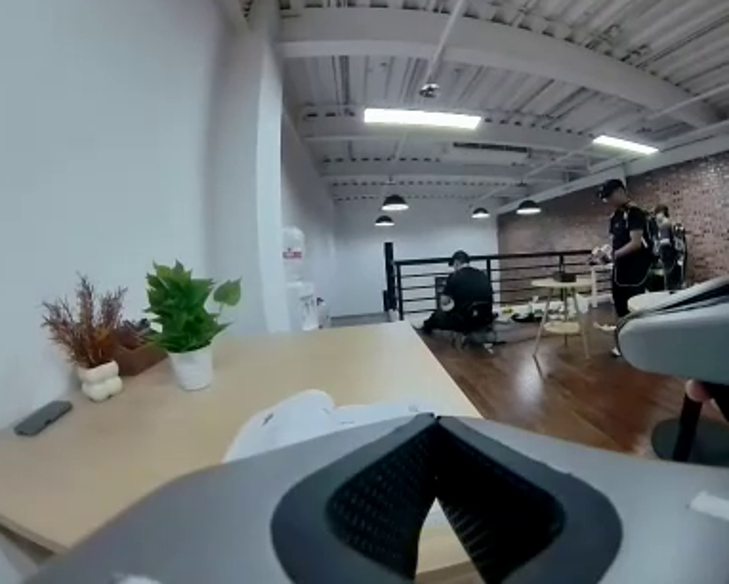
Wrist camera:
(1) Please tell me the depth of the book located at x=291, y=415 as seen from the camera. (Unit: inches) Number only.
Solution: 17.7
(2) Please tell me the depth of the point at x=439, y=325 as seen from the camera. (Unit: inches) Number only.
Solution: 131.7
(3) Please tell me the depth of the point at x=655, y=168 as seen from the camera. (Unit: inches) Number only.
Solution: 118.1
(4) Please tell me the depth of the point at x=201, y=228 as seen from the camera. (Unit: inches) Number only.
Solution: 58.4
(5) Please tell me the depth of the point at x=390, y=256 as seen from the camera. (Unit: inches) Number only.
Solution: 187.8
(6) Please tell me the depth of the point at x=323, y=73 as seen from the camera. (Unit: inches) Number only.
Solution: 103.5
